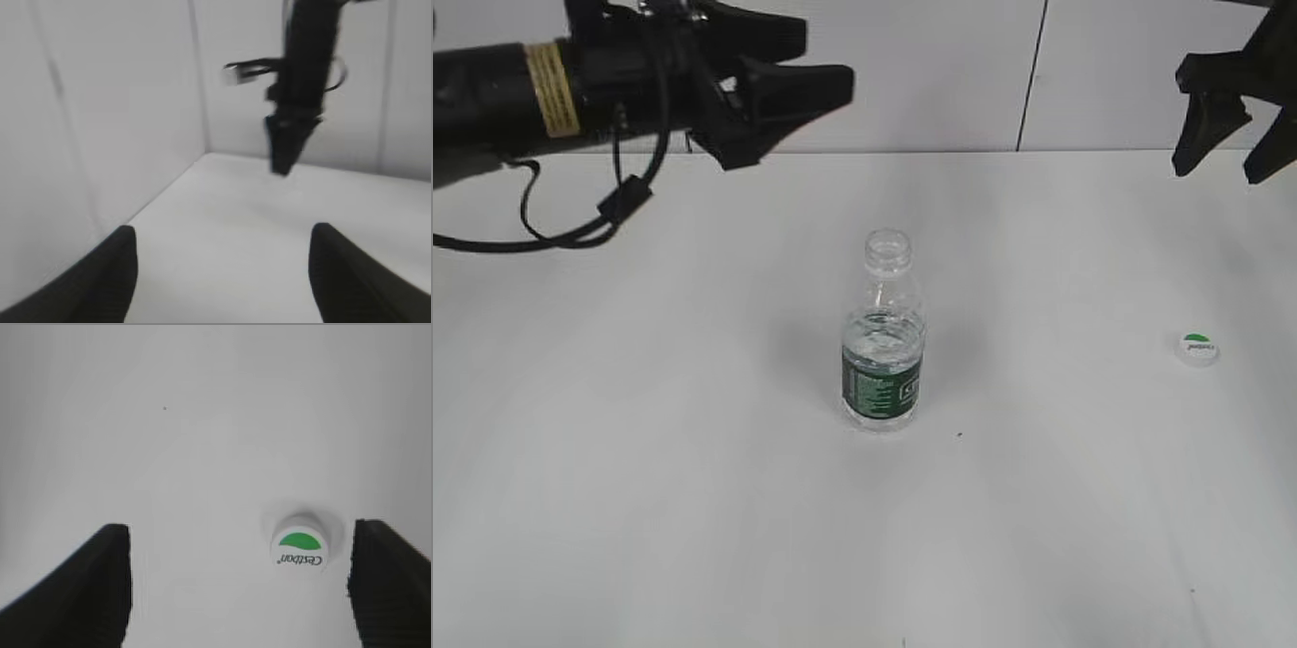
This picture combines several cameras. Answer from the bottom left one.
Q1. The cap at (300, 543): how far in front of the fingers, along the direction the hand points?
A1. 4.4 inches

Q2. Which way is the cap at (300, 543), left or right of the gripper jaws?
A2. right

